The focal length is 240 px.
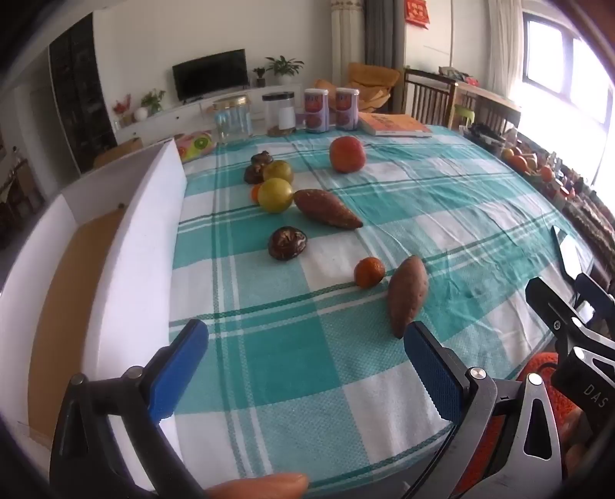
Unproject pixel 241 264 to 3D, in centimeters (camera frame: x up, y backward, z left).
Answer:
(-1.2, -27.0, 7.4)

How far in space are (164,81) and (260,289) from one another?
10.096 feet

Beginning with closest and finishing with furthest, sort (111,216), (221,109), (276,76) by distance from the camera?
(111,216) < (221,109) < (276,76)

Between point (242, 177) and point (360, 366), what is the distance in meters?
0.376

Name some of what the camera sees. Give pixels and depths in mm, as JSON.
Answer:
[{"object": "white box", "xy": [142, 238], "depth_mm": 199}, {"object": "dark mushroom", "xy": [287, 243], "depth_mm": 265}, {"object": "small tangerine", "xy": [369, 271], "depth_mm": 223}, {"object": "teal checked tablecloth", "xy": [308, 353], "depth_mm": 196}, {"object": "red tomato", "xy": [347, 154], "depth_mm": 374}, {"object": "book", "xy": [394, 125], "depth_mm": 572}]

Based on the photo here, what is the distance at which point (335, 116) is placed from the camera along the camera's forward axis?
585 mm

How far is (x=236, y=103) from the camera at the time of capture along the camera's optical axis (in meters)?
0.470

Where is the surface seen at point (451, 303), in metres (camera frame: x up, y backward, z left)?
(-0.054, -0.219, -0.159)

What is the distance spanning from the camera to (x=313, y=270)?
261 mm

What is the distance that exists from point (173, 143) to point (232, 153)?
0.178 metres

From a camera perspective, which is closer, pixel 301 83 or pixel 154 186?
pixel 154 186

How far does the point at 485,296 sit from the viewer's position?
8.61 inches

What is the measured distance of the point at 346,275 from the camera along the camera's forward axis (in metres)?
0.254

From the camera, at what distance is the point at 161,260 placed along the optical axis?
0.782ft

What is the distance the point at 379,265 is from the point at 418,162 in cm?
35.2

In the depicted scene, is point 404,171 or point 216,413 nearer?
point 216,413

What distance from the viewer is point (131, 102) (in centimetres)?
184.8

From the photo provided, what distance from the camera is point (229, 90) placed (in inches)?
87.17
